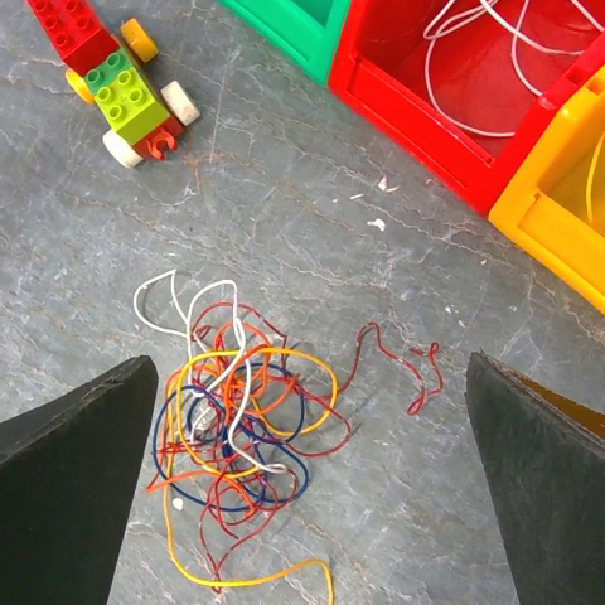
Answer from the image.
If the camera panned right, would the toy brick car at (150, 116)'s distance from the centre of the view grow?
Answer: yes
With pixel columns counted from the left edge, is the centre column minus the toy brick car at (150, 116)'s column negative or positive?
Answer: positive
